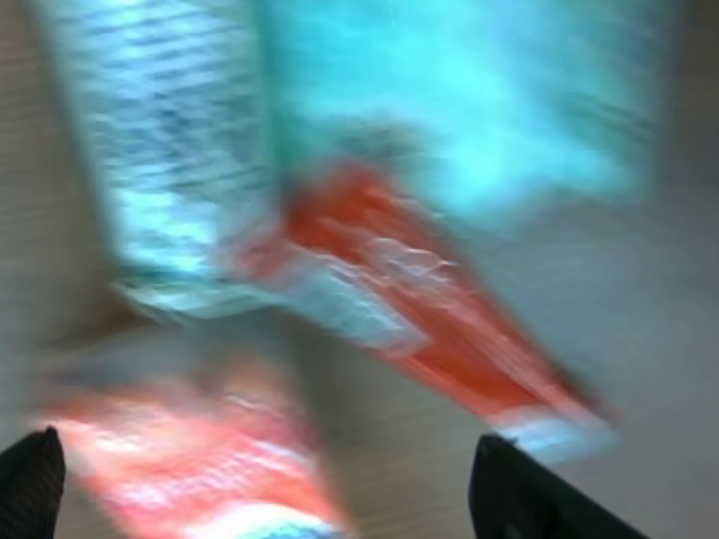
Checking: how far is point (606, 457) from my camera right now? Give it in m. It's about 0.240 meters away.
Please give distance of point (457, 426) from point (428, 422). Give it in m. About 0.011 meters.
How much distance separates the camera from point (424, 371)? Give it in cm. The camera is 18.5 centimeters from point (424, 371).
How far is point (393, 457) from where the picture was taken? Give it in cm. Somewhere near 20.3 centimeters.
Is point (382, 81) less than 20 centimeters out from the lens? yes
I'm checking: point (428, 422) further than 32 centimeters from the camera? no
